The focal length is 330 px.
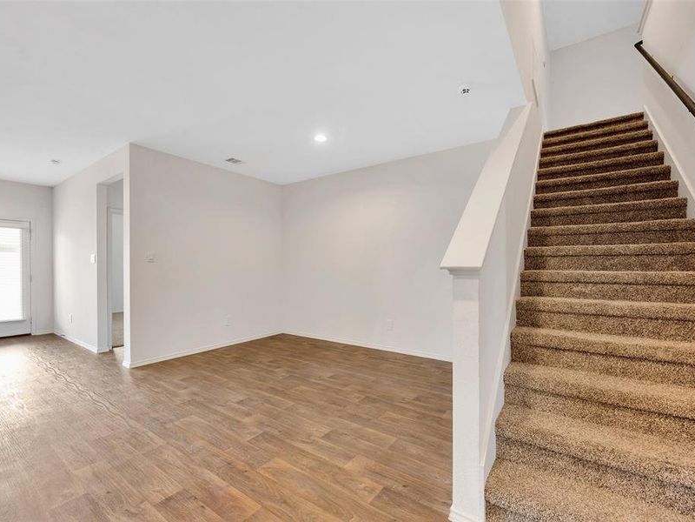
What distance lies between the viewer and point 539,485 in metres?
1.40

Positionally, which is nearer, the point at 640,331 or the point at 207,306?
the point at 640,331

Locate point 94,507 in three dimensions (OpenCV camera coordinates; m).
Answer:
(-1.24, 1.21, 1.57)

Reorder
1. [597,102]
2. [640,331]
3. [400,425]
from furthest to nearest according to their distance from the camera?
[597,102], [400,425], [640,331]

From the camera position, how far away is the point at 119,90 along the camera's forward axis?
259 centimetres

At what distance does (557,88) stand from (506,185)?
4.84 metres

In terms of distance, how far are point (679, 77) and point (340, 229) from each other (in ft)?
12.0

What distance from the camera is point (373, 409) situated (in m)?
2.66

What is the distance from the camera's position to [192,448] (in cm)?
208

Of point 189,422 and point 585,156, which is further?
point 585,156

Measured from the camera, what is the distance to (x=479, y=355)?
1.42 metres

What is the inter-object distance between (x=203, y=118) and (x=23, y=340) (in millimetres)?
4859

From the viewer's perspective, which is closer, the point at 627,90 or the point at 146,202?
the point at 146,202

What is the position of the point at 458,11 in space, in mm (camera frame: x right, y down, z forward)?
(627, -1410, 1856)

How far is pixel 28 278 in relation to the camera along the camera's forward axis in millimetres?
5300

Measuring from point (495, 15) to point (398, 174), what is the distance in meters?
2.54

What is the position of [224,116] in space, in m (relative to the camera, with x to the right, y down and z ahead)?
(-1.17, -1.37, 3.06)

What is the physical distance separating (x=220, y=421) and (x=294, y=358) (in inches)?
65.5

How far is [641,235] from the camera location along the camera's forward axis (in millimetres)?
2251

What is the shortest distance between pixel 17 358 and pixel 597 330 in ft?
20.0

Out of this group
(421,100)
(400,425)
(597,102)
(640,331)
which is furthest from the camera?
(597,102)

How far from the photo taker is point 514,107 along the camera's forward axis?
114 inches

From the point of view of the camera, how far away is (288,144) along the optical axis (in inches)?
150
